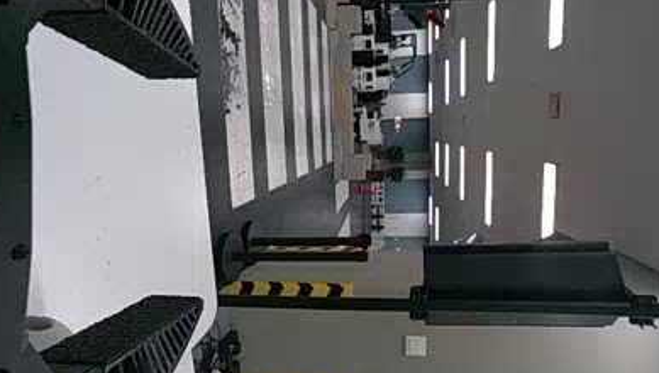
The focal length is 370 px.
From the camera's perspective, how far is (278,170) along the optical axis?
11.291ft

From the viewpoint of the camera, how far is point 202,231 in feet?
1.924

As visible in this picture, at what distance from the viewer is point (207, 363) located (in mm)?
2024

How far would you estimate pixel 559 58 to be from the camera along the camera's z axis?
3540mm

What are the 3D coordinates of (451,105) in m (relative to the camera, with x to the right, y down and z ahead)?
(3.256, -2.151, 9.714)

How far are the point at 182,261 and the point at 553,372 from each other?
2326 millimetres

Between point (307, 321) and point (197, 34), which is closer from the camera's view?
point (197, 34)

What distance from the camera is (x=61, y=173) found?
33.7 centimetres

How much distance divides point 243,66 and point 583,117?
2.864 m

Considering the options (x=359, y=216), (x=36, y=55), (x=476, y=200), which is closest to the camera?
(x=36, y=55)

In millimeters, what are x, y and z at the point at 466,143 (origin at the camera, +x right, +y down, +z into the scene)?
(2985, -941, 7912)

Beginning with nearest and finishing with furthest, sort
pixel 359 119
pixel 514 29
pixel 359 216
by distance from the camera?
pixel 514 29, pixel 359 119, pixel 359 216

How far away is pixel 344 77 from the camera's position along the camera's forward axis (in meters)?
7.197

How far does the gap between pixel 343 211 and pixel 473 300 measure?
6406mm

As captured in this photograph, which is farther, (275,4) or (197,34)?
(275,4)

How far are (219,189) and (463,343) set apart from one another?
1.723 metres

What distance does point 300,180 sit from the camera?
13.980 feet

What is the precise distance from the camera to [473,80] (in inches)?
284.59

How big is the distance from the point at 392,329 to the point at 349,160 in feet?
16.609

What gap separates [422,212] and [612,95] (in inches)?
437.87

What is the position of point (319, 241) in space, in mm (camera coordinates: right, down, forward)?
(-72, 395, 2651)

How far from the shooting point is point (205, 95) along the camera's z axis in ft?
6.939

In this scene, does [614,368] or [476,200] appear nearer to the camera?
[614,368]
